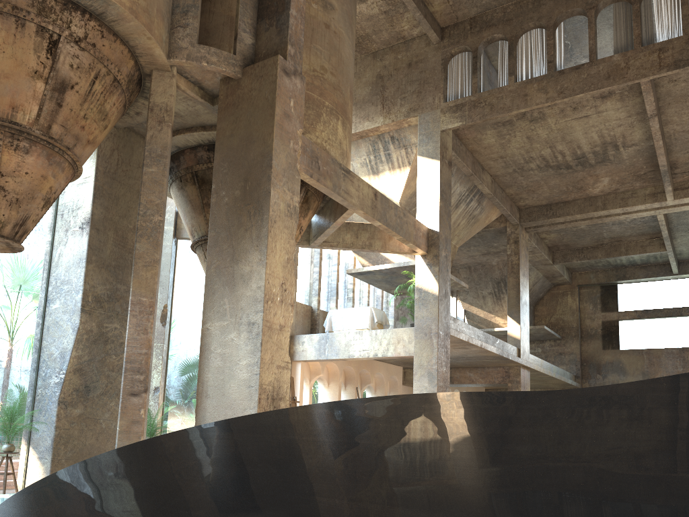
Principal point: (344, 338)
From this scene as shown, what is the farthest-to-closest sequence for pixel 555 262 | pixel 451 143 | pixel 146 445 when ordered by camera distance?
1. pixel 555 262
2. pixel 451 143
3. pixel 146 445

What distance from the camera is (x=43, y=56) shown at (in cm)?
698

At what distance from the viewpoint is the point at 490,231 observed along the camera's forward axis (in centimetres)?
2143

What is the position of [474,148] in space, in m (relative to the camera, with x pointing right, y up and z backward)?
(3.62, 5.29, -16.45)

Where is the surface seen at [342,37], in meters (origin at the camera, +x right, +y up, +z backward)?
(-0.05, 5.79, -11.38)

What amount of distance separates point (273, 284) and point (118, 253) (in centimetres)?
365

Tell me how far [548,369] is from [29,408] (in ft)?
92.0

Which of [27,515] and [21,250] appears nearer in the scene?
[27,515]

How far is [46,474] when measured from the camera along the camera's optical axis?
9.05 meters

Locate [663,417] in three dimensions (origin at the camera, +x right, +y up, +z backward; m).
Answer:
(0.45, -0.11, -0.83)

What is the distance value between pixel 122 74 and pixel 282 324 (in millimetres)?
3998

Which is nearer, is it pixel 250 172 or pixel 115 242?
pixel 250 172

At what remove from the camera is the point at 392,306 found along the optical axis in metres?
21.6

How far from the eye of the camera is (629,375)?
87.4 feet

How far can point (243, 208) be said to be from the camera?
796 centimetres

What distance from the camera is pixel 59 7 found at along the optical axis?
691 cm

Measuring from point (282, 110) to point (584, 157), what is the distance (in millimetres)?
11773

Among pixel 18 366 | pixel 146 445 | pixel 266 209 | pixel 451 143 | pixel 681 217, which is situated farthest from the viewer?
pixel 18 366

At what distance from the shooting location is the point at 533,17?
13.6 meters

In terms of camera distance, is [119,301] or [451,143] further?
[451,143]

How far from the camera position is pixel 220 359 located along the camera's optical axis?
25.5 ft

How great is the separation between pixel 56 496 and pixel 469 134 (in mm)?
16336

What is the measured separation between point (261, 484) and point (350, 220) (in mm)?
17186
